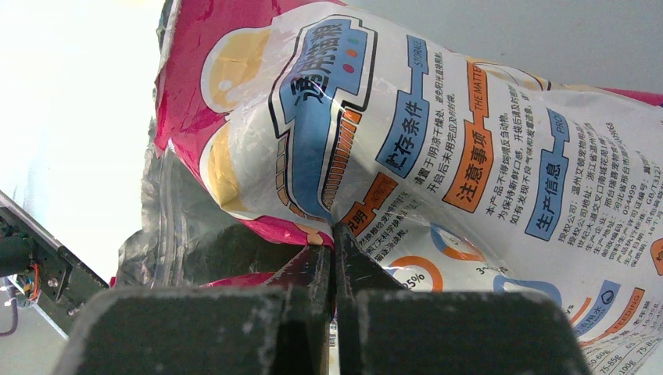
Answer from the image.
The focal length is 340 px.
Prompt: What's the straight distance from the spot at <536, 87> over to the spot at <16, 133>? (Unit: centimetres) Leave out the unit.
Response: 75.7

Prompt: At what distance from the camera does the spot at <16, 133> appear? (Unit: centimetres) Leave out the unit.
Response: 56.7

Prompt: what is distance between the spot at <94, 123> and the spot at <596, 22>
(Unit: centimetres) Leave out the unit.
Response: 61.6

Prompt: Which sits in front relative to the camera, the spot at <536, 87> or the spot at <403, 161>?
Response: spot at <403, 161>

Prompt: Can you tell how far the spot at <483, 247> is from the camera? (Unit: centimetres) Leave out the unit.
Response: 12.0

